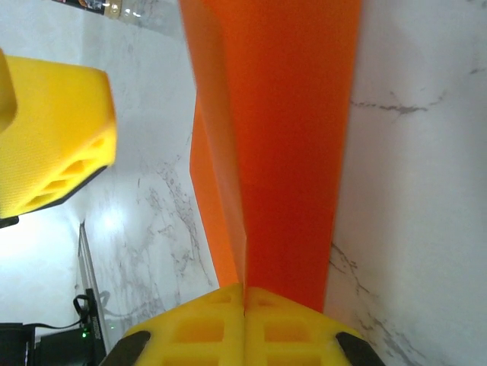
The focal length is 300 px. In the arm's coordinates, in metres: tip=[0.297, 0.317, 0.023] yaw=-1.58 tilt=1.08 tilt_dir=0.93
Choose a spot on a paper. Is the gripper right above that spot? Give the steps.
Paper: pixel (281, 137)
Spot straight below the gripper: (274, 296)
Error right in the image ≈ 0.019 m
Error up in the image ≈ 0.048 m
Image right, in the arm's axes = (cos(yaw), sin(yaw)) = (cos(-1.58), sin(-1.58)) = (-0.009, -1.000)
Image up, in the arm's axes = (-sin(yaw), cos(yaw)) = (1.000, -0.009)
Move = error right × image right + error up × image up = 0.019 × (-0.009, -1.000) + 0.048 × (1.000, -0.009) = (0.048, -0.019) m
Target = tip + move = (0.297, 0.317) + (0.048, -0.019) = (0.345, 0.298) m
Distance to move = √(0.048² + (-0.019)²) = 0.052 m
Lined up (within 0.02 m)? 0.052 ≥ 0.02, so no
